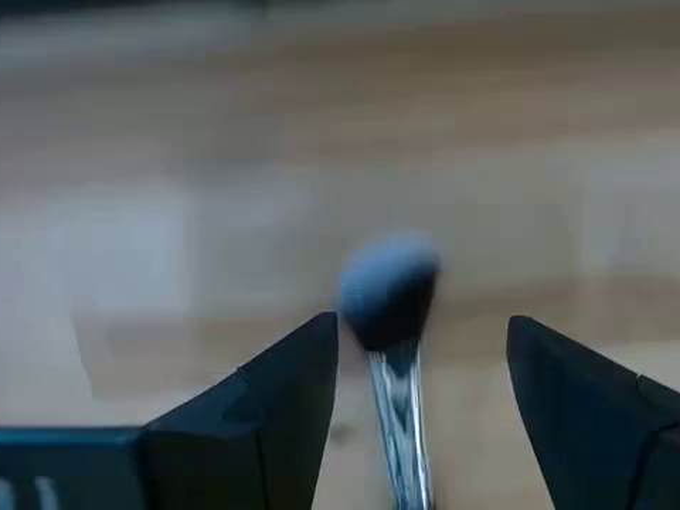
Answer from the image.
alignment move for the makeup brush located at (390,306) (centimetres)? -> left 1.0, up 0.4
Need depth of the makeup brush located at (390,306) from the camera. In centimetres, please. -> 11.8
